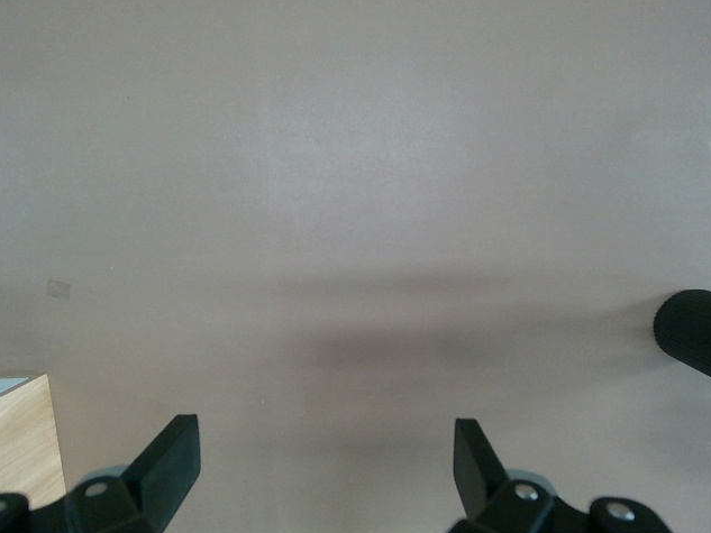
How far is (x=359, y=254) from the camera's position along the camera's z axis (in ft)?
1.769

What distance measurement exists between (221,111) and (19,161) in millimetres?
262

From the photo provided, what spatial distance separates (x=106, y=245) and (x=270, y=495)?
0.398 meters

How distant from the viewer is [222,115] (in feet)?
1.705

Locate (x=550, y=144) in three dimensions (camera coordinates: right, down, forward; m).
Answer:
(0.232, -0.146, 0.512)

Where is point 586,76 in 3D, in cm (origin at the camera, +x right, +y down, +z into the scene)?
(26.9, -22.1, 49.9)

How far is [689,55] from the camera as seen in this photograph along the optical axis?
0.493 metres

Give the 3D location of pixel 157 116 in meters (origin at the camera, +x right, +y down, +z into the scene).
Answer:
(-0.238, -0.181, 0.523)

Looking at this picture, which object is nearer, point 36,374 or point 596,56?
point 596,56

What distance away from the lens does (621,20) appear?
1.603 feet

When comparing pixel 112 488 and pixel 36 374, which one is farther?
pixel 36 374

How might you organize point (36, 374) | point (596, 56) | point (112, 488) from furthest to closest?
point (36, 374) → point (596, 56) → point (112, 488)

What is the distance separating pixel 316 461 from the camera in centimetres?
58.3

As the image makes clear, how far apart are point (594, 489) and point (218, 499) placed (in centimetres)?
51.5

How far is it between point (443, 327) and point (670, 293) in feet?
0.942

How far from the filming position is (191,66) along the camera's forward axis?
0.512m

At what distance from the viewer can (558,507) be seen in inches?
3.97

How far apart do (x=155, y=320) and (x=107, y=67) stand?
1.022 feet

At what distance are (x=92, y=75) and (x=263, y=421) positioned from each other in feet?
1.568

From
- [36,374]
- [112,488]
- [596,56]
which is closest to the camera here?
[112,488]

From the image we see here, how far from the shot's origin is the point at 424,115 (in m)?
0.512

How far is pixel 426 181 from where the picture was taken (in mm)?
523
